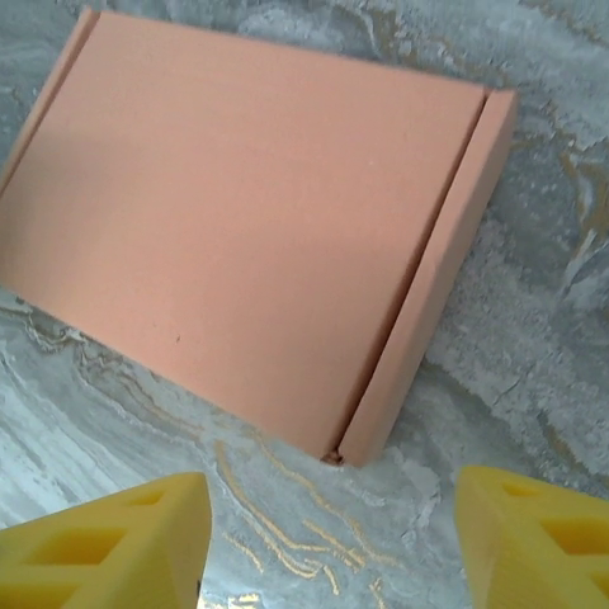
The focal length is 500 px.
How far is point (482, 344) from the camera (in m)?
0.152
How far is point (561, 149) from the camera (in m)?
0.157
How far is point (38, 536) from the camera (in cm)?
6.9
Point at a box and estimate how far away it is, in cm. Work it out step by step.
Location: (236, 216)
Edge pixels: (161, 374), (301, 50)
Size in pixels = √((301 − 161)² + (374 − 50)²) = 353 px
True size ≈ 10.3 cm
Depth = focal length × true size / size in pixels = 500 × 10.3 / 353 = 14.6 cm
